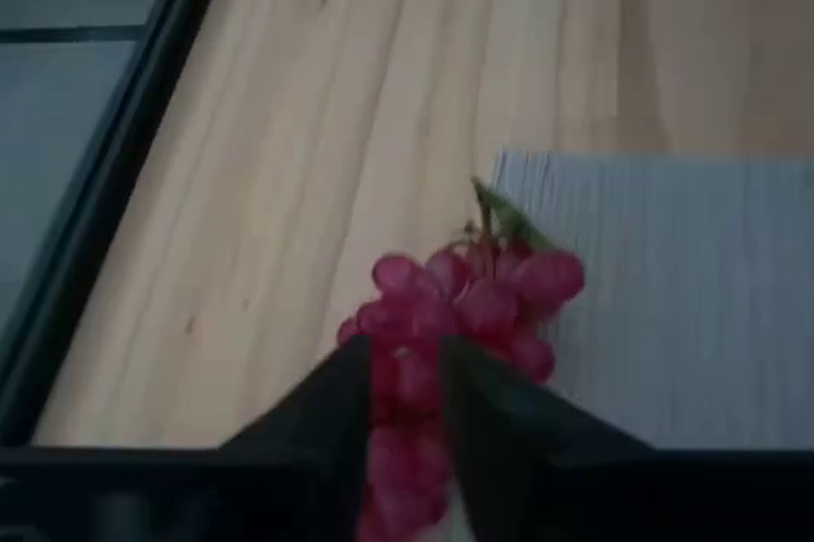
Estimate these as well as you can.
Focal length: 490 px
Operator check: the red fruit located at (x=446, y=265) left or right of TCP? right
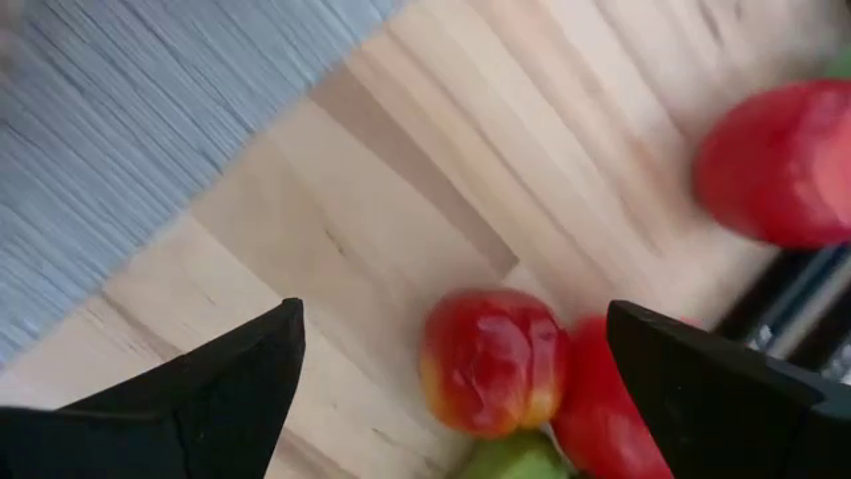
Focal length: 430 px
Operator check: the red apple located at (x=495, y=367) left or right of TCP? right
